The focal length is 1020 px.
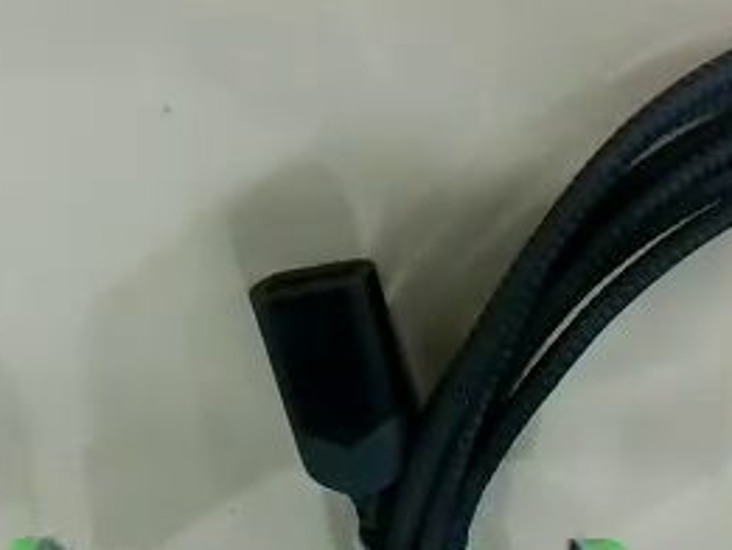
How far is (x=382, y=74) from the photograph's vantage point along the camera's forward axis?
13.5cm

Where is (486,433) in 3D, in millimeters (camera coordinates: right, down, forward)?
(17, 22, 142)

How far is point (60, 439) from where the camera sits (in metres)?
0.149

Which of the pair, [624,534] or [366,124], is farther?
[624,534]

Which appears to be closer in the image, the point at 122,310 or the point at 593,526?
the point at 122,310

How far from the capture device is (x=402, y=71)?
13.5 cm

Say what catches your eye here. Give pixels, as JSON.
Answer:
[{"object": "coiled black braided cable", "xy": [511, 399]}]

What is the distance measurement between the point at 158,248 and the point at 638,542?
0.098 m

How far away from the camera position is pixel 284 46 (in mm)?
132

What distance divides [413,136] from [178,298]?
0.041 metres

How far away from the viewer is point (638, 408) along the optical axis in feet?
0.526

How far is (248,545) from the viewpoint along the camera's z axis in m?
0.160

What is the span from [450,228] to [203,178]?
0.117 feet

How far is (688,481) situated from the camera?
0.549 feet

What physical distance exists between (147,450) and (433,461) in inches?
1.75

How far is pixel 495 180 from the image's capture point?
0.143 meters

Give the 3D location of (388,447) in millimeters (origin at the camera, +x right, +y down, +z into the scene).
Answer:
(3, 24, 140)
